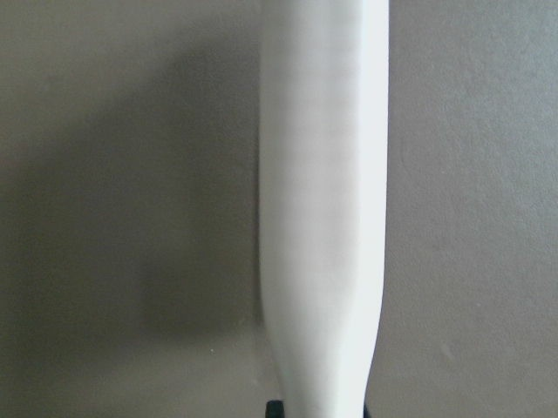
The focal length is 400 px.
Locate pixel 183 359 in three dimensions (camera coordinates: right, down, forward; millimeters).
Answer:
(-46, 73, 193)

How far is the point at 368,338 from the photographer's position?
9.0 centimetres

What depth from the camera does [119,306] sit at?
0.193m

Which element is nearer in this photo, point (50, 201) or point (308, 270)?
point (308, 270)

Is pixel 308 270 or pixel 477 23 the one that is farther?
pixel 477 23

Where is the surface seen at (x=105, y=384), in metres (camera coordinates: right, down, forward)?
(-0.083, 0.085, 0.193)

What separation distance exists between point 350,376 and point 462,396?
13.9cm

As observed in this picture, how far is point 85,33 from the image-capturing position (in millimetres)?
193

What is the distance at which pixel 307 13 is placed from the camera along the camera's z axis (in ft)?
0.289

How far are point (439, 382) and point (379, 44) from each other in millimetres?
166

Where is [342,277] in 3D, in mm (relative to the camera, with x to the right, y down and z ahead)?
(13, 15, 85)

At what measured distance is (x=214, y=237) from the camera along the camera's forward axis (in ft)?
0.632

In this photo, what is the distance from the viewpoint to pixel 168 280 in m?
0.193

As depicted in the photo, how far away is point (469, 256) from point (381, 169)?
123mm

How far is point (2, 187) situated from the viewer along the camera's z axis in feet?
0.632

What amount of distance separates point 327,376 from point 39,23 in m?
0.207

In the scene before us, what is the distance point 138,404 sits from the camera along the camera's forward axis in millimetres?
193

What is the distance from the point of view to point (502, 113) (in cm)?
19.2

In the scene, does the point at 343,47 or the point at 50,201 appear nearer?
the point at 343,47

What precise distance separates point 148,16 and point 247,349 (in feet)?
0.545

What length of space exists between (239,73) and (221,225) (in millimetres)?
73
